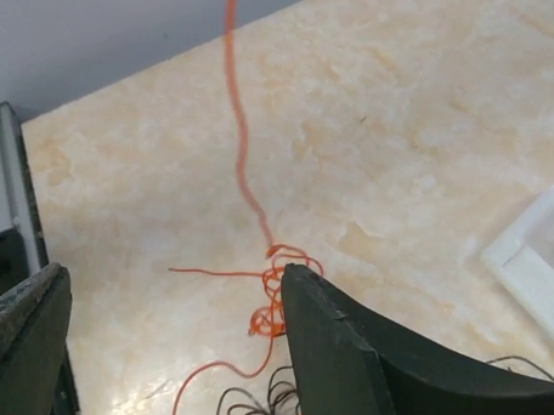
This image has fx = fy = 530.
what depth is the spot at pixel (322, 314) at
(a) 184 mm
(b) 108 mm
Answer: (b)
Report the depth value at the spot at pixel (229, 345).
(a) 811 mm
(b) 1707 mm
(c) 386 mm
Answer: (c)
Work out which of the spot at pixel (165, 254) and the spot at pixel (180, 364) is closer to the camera.
(a) the spot at pixel (165, 254)
(b) the spot at pixel (180, 364)
Answer: (b)
Can you tell me which is farther away, the spot at pixel (425, 393) or the spot at pixel (510, 206)?
(a) the spot at pixel (425, 393)
(b) the spot at pixel (510, 206)
Answer: (b)
How far do you reckon the spot at pixel (165, 254) is from the spot at pixel (510, 206)?
(a) 127 mm
(b) 59 mm
(c) 273 mm
(d) 586 mm
Answer: (c)
The spot at pixel (322, 314) and the spot at pixel (229, 345): distance?
(a) 536 mm
(b) 159 mm
(c) 292 mm
Answer: (c)
